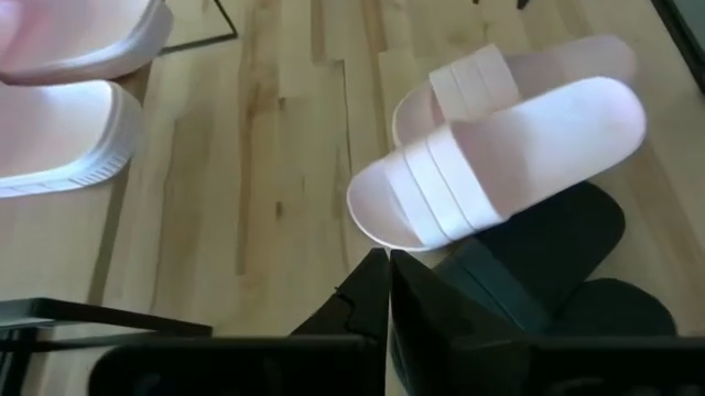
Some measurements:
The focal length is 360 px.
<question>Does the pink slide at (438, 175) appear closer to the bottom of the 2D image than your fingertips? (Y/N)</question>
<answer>N.</answer>
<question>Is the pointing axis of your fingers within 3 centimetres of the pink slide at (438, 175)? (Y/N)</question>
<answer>N</answer>
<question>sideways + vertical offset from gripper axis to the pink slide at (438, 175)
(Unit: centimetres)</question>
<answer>5.8 centimetres right / 2.5 centimetres down.</answer>
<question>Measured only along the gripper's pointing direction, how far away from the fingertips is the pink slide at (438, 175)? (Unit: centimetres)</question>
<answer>19.0 centimetres.</answer>
